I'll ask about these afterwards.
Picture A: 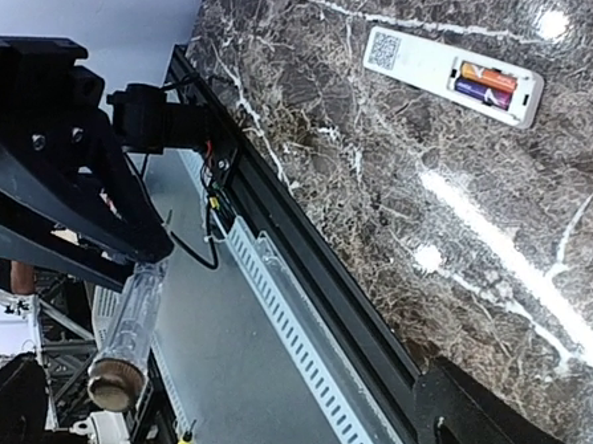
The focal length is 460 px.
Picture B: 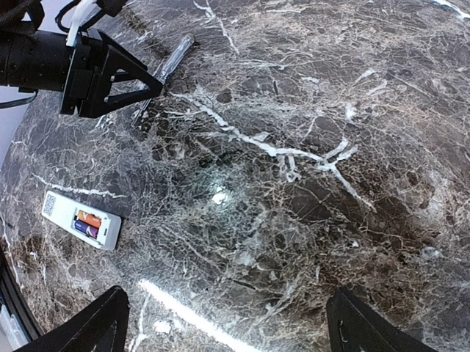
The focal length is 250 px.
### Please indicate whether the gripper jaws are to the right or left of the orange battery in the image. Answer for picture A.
Left

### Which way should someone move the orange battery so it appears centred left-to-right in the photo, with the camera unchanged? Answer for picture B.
Right

